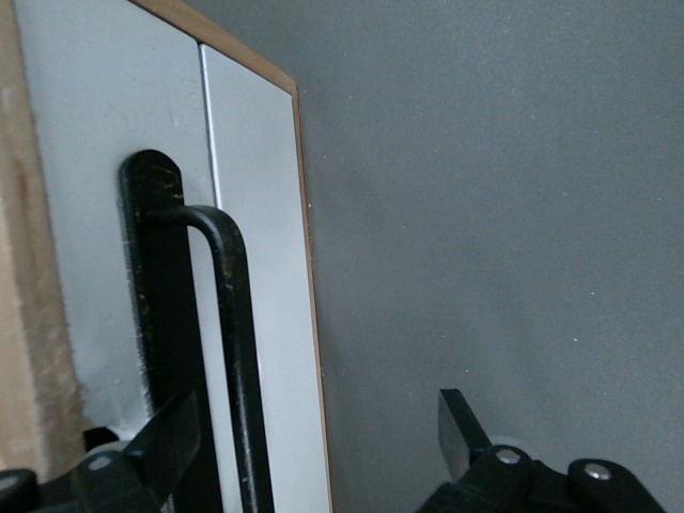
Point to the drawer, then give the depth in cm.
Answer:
[96, 234], 13.1 cm

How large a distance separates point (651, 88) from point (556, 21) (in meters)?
0.07

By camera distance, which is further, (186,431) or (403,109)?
(403,109)

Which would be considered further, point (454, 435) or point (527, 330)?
point (527, 330)

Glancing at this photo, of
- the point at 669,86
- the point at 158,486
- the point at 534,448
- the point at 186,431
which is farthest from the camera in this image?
the point at 534,448

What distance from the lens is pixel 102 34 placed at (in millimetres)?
135

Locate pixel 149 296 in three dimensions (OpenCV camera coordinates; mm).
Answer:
(-70, 13, 148)

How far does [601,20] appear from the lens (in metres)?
0.24

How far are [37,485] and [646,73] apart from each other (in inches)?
13.01

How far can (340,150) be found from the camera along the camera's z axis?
0.972 feet

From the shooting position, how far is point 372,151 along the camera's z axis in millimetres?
290

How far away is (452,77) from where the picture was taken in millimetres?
269

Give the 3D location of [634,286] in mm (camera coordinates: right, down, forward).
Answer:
(181, 16, 257)

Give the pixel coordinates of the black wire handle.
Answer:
(230, 321)

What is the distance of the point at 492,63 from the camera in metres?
0.26

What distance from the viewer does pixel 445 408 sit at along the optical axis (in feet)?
0.46

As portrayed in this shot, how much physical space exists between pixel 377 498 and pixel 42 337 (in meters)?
0.29

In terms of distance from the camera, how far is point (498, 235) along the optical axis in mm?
275

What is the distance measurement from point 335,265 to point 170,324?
16.5 centimetres
